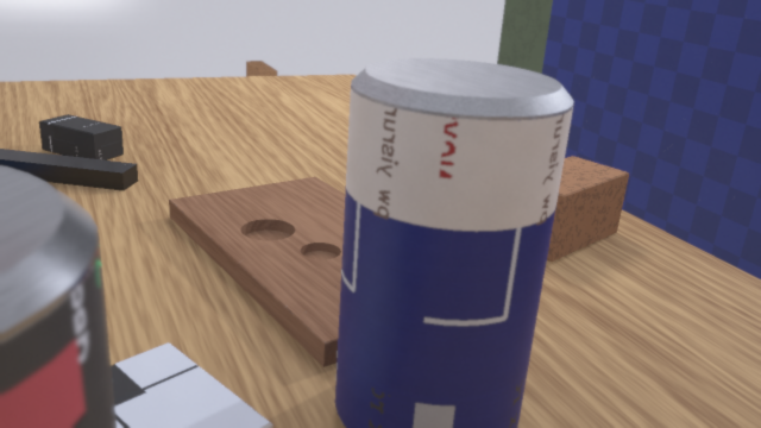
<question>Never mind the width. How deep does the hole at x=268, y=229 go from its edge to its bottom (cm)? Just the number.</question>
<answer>0.7</answer>
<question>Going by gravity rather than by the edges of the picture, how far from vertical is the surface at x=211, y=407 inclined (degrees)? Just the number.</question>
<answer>90</answer>
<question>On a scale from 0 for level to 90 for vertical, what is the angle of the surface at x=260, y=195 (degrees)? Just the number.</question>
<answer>0</answer>
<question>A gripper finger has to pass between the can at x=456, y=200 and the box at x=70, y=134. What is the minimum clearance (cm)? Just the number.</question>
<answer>29.4</answer>
